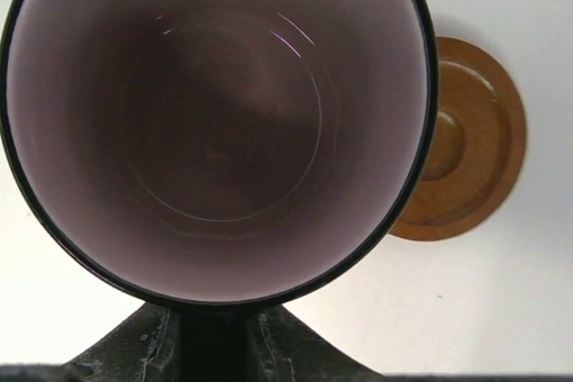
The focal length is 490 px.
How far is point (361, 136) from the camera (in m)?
0.123
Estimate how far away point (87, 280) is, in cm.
26.5
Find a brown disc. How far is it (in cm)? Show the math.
Pixel: (479, 146)
Endpoints: (446, 239), (491, 57)
Size in the image = sqrt((491 - 446)^2 + (239 - 57)^2) = 187 px
Physical size: about 10.0 cm
Depth = focal length * physical size / size in the image = 490 * 10.0 / 187 = 26.2 cm
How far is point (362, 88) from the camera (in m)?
0.121
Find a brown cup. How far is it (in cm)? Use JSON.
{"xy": [217, 75], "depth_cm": 14.6}
